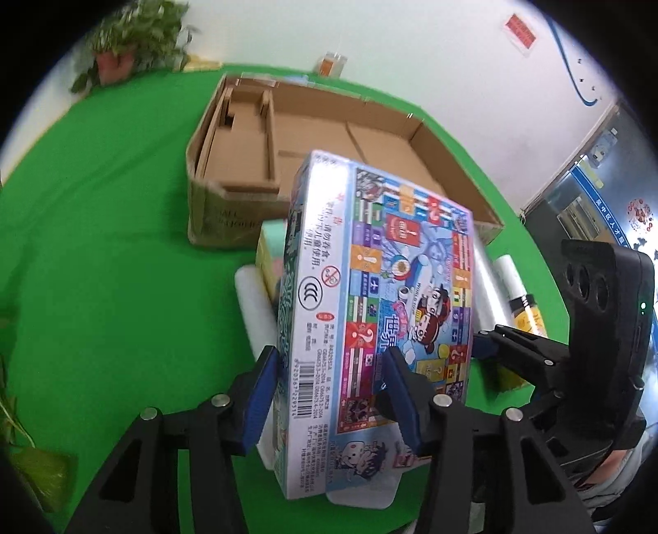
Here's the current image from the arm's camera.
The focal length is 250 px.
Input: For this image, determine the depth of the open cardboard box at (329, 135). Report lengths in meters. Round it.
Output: Roughly 0.40 m from the viewpoint.
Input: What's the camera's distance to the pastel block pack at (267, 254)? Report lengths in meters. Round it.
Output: Roughly 0.18 m.
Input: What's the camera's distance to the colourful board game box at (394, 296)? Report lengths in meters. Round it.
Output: Estimated at 0.12 m.
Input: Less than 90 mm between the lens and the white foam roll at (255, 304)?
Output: no
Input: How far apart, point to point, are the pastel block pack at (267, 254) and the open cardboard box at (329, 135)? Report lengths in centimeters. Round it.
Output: About 33 cm, straight-line.
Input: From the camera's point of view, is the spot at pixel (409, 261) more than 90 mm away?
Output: yes
